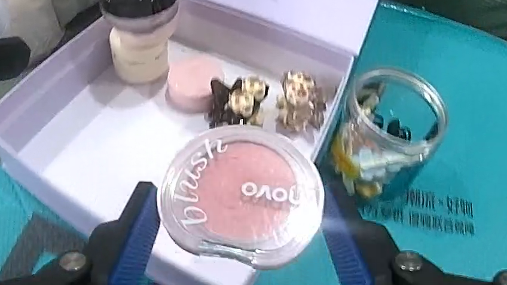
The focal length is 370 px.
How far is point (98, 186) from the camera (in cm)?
26.3
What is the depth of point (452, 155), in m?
0.301
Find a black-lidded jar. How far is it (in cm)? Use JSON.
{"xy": [139, 24], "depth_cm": 27.1}
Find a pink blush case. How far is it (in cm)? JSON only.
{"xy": [242, 200], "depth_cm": 11.6}
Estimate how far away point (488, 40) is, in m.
0.418
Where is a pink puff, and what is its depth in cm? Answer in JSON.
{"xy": [189, 85], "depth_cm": 31.3}
